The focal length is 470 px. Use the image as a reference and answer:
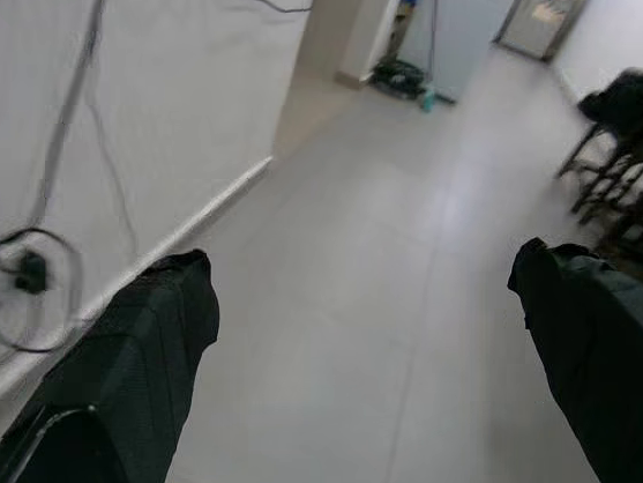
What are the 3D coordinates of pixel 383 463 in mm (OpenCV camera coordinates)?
(122, 435, 934)

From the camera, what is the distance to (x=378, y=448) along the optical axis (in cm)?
95.5

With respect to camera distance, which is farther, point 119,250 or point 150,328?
point 119,250

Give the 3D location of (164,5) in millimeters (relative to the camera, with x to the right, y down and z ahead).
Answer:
(-232, -349, 689)

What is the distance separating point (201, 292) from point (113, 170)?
0.751 metres

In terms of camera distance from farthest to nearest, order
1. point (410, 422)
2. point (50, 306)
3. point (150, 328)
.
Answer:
point (410, 422) → point (50, 306) → point (150, 328)

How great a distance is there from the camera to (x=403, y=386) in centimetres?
108.9

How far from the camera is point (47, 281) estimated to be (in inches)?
26.90

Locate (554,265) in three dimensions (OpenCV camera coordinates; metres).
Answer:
(0.046, 0.005, 0.094)

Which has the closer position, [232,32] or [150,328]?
[150,328]

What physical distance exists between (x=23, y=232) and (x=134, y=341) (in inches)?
26.25

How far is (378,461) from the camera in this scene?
934mm

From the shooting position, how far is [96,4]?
1.816 ft

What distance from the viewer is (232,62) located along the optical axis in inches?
38.32

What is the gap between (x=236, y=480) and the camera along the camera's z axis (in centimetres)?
83.8

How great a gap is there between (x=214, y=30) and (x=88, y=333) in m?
0.888

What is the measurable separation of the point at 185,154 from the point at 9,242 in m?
0.418

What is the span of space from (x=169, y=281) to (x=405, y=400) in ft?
3.459

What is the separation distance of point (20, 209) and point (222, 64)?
49.1 cm

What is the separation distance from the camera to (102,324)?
7.4 cm

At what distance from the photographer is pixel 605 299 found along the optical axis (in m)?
0.078

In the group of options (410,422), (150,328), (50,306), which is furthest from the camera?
(410,422)

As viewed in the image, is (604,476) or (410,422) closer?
(604,476)
